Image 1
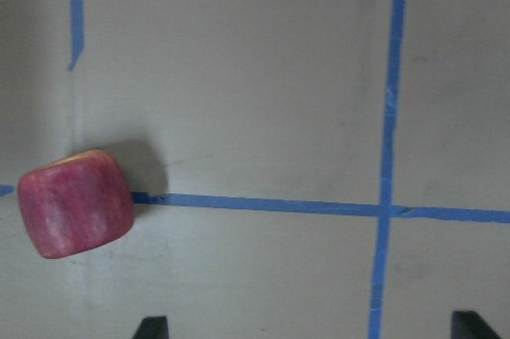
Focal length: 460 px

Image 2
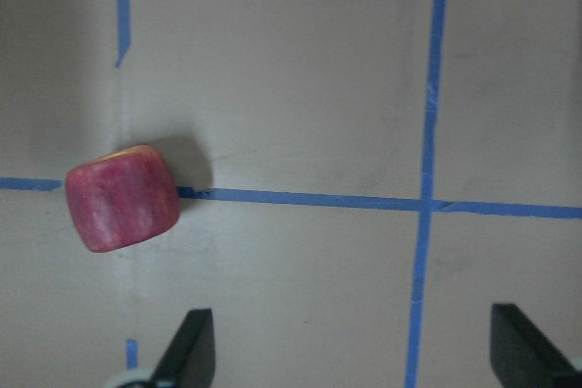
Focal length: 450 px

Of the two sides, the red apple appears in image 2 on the left.
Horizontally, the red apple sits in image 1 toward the left.
